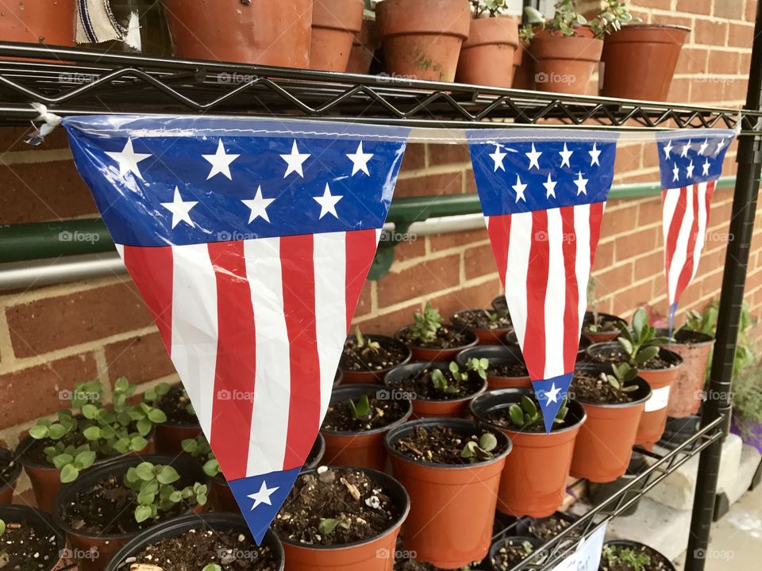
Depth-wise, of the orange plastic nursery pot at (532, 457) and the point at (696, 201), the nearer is the orange plastic nursery pot at (532, 457).
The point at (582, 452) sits 34.1 inches from the camera.
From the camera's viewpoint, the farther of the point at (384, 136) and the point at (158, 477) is the point at (158, 477).
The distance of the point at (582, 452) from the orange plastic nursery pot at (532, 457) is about 5.0 inches.
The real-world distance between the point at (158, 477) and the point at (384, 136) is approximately 11.9 inches.
